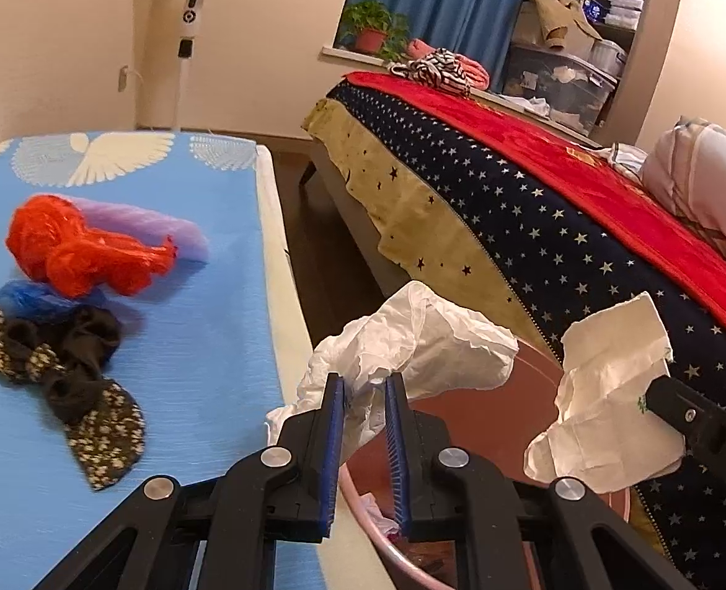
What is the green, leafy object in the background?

A potted plant

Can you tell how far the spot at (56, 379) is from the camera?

0.144 m

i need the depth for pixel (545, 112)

1.894 m

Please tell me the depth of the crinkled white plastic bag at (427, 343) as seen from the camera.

0.127 m

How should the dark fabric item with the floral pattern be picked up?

Pinch a raised fold and lift gently

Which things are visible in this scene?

The scene includes a blue-covered table with a red crinkled bundle, a lilac sleeve and a dark floral cloth, together with crumpled white items, a reddish round bin, a bed with a star-patterned cover, a plant and a curtain.

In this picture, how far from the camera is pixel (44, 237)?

0.159 m

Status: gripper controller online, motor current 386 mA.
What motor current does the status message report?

The reported motor current is 386 mA.

